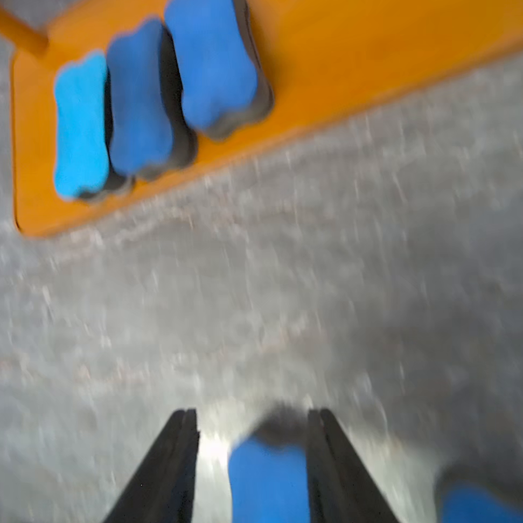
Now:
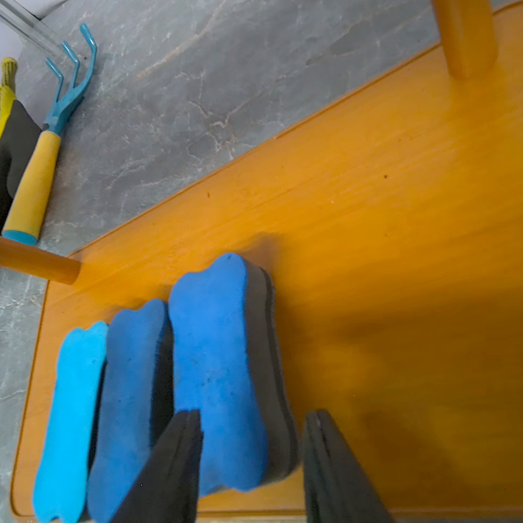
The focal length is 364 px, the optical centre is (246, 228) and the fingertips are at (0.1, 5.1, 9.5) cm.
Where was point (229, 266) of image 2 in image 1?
out of view
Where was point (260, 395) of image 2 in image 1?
[247, 50]
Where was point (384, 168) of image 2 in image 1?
out of view
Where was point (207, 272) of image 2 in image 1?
out of view
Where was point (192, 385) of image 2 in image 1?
[195, 57]
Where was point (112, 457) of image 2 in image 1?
[130, 128]
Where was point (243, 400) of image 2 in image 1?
[237, 51]
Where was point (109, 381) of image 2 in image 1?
[115, 84]
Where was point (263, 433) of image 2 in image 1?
[252, 70]
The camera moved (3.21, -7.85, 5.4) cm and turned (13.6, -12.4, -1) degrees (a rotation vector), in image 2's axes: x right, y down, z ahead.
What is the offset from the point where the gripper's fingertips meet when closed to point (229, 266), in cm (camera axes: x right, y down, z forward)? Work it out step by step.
Same point in image 1: out of view, so can't triangulate
Estimated depth ≈ 13.0 cm
Right of the camera = (x − centre x) × depth / focal length = (229 − 246) × 13.0 / 364 = -0.6 cm
Down from the camera = (y − centre y) × depth / focal length = (266 − 228) × 13.0 / 364 = 1.4 cm
Offset = (right, down, depth) − fingertips = (-0.6, 1.4, 13.0) − (0.1, 5.1, 9.5) = (-0.7, -3.7, 3.5) cm
Between the fingers? no
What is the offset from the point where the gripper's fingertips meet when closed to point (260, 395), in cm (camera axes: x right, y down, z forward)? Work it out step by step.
Same point in image 1: (247, 50)
Lens distortion: small, but non-square pixels can throw off triangulation
Estimated depth ≈ 10.8 cm
Right of the camera ≈ 0.4 cm
Down from the camera ≈ 4.6 cm
Offset = (right, down, depth) − fingertips = (0.4, 4.6, 10.8) − (0.1, 5.1, 9.5) = (0.3, -0.5, 1.3) cm
Between the fingers? maybe
